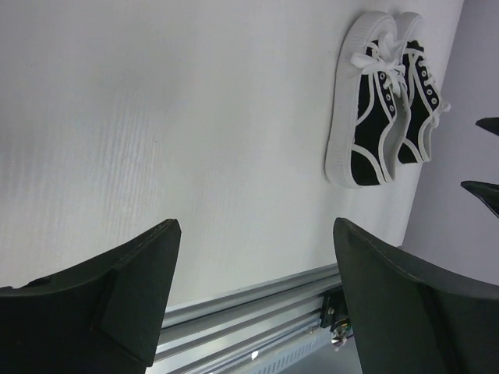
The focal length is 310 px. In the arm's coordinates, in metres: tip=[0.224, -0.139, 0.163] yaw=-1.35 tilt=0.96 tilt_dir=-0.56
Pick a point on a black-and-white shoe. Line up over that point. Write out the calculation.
Black-and-white shoe: at (426, 104)
Where the gripper would land: (131, 179)
Gap right in the image ≈ 0.428 m
Gap up in the image ≈ 0.060 m
Image right, in the arm's axes = (cos(yaw), sin(yaw)) = (cos(-1.35), sin(-1.35)) = (0.219, -0.976)
Image up, in the arm's axes = (-sin(yaw), cos(yaw)) = (0.976, 0.219)
Move = gap right * image right + gap up * image up = 0.428 * (0.219, -0.976) + 0.060 * (0.976, 0.219) = (0.152, -0.405) m
Target = tip + move = (0.224, -0.139) + (0.152, -0.405) = (0.376, -0.544) m
Distance to move = sqrt(0.152^2 + (-0.405)^2) = 0.433 m
Already lined up (within 0.02 m)? 0.433 >= 0.02, so no
